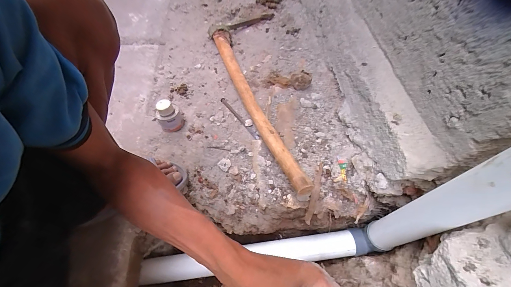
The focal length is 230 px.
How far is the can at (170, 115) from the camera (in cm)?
62.6
